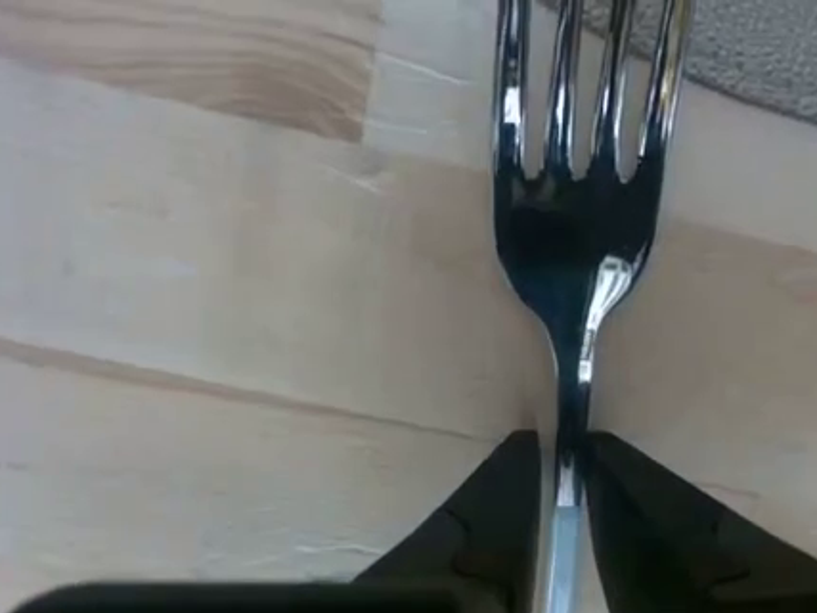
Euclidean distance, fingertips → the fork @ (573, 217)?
I estimate 4.2 centimeters.
